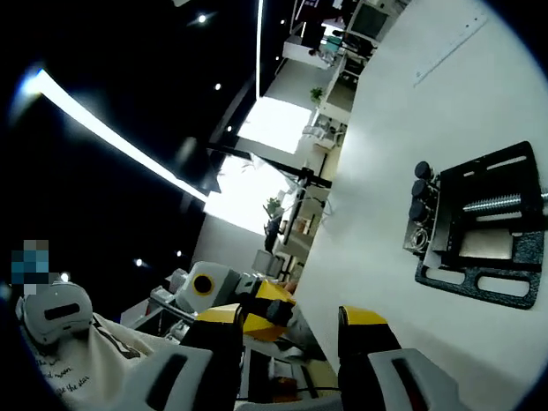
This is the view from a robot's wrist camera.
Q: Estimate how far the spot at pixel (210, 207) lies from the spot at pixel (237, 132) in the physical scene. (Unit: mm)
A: 1844 millimeters
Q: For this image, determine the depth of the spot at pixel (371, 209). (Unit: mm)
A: 331 millimeters
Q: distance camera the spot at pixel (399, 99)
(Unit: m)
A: 0.303 meters
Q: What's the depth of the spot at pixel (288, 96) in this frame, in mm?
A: 4164 millimeters
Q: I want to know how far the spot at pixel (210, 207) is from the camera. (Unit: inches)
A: 155.3 inches
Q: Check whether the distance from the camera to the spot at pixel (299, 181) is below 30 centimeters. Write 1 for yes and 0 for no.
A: 0
